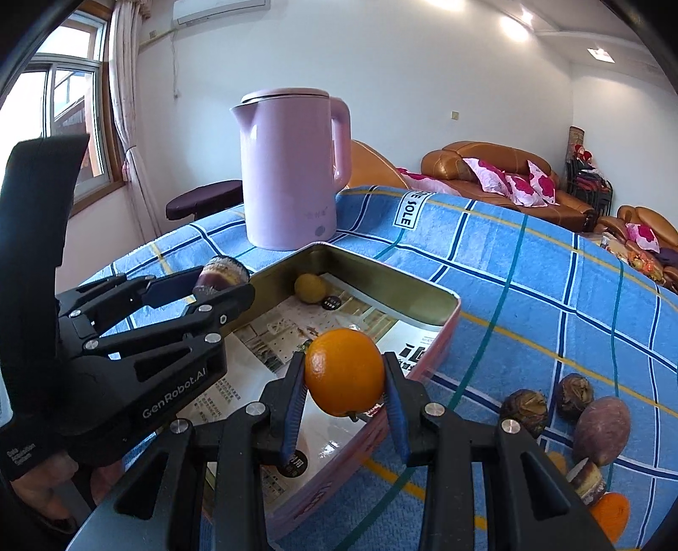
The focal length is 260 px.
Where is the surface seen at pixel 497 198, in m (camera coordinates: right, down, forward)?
(1.129, -0.683, 1.562)

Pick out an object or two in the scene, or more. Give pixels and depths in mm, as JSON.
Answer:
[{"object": "small yellow fruit", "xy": [310, 288], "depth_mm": 232}, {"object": "blue checked counter", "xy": [529, 271], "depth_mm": 242}, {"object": "orange", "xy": [344, 372], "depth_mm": 100}, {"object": "pink kettle", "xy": [293, 169], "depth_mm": 286}]

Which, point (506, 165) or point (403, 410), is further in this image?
point (506, 165)

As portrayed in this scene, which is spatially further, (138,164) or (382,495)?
(138,164)

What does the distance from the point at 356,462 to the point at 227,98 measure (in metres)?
2.236

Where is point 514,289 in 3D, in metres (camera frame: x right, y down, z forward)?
(0.191, -0.003, 0.243)

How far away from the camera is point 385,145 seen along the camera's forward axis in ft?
6.554

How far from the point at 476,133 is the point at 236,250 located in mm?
2788

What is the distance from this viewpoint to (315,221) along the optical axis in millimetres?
333

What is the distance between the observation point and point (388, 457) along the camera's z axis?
0.128 m

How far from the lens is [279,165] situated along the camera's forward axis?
280 mm

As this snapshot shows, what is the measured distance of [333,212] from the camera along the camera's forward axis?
358mm

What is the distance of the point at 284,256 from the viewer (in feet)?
1.070

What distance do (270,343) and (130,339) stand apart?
129mm

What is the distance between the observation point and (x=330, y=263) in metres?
0.254

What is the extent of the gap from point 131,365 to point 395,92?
8.128 feet

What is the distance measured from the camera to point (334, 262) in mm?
249

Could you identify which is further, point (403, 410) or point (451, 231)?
point (451, 231)
